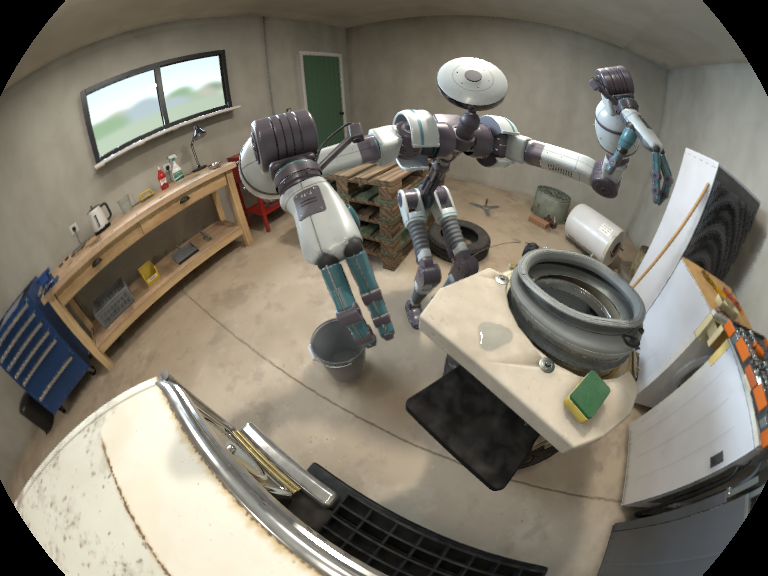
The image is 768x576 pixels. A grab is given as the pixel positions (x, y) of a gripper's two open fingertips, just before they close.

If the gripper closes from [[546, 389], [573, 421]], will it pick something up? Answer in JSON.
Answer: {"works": false, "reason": "slips"}

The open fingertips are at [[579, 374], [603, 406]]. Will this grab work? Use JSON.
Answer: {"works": true}

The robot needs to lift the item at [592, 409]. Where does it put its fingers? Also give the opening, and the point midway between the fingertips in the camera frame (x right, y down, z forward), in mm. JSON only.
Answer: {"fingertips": [[572, 383], [597, 413]], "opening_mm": 85, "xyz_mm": [390, 214, 362]}

